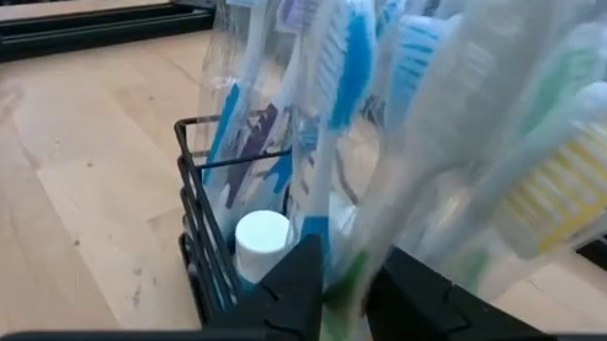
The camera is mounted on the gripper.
* **viewer distance to pixel (377, 286):** 9 cm
* **deeper of pixel (238, 38) and pixel (80, 16):** Pixel (80, 16)
* **depth at pixel (240, 171):** 20 cm
* **estimated 3D distance, pixel (221, 287) to pixel (388, 277):** 11 cm
